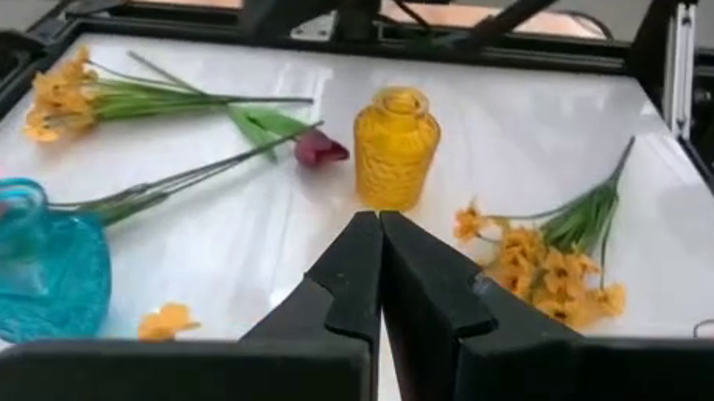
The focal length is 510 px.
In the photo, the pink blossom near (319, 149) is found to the left of the gripper.
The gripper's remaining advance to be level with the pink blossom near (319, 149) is 347 mm.
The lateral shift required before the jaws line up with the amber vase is 42 mm right.
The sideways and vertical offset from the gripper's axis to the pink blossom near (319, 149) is 20 mm left and 100 mm down.
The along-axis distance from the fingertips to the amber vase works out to 296 mm.
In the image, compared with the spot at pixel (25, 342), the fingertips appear higher.
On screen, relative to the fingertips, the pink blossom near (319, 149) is higher.
